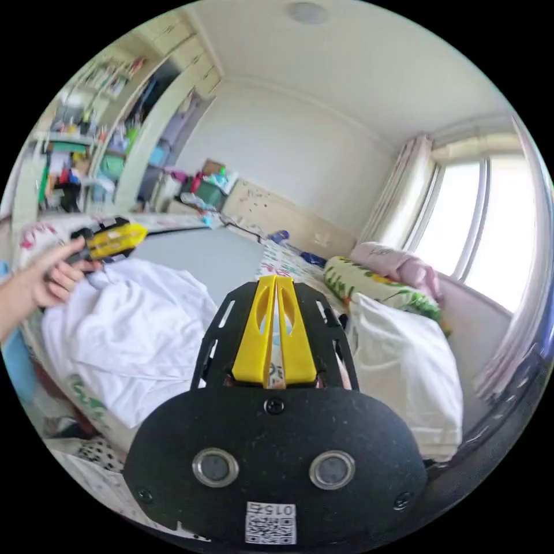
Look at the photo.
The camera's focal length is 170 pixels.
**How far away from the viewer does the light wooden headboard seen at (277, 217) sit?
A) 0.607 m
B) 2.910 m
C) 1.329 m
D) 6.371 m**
B

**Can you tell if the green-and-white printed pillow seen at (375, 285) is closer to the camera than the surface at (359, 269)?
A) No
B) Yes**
B

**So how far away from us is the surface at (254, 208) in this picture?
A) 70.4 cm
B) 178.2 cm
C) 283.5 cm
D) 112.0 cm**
C

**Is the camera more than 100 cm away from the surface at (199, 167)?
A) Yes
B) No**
A

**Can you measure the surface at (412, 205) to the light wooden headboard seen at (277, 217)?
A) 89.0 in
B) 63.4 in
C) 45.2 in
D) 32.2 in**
A

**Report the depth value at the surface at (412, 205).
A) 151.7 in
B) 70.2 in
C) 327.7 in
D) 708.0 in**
B

